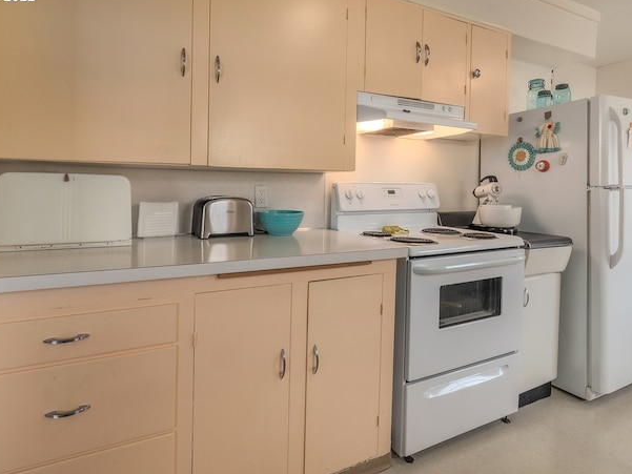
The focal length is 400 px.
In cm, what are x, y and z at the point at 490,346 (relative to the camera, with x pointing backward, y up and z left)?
(-189, -52, -82)

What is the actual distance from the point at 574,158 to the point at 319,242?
158cm

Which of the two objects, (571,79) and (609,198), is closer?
(609,198)

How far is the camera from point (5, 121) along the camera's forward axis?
1297 mm

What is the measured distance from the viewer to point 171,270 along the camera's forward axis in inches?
46.6

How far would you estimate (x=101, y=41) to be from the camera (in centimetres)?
140

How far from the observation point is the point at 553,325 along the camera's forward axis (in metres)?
2.25

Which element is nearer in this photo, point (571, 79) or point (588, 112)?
point (588, 112)

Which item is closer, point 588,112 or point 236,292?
point 236,292

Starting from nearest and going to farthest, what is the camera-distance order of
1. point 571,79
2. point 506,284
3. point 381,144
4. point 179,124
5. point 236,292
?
point 236,292 → point 179,124 → point 506,284 → point 381,144 → point 571,79

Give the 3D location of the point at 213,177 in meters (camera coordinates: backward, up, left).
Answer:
(-1.95, 0.29, 0.49)

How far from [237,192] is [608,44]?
3221mm

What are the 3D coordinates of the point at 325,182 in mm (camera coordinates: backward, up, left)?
(-2236, 302, -53)

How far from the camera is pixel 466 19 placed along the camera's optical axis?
2.25 m

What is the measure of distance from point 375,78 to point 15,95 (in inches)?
57.7

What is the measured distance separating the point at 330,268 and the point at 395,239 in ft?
1.67

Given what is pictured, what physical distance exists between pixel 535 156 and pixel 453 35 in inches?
34.3

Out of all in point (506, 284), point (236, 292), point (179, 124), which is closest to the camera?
point (236, 292)

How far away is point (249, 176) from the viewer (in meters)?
2.03

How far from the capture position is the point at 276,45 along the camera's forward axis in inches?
67.2

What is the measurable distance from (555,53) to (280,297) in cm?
265

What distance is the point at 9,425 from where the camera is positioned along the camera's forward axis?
1.04 metres

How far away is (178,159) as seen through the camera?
1.56 m
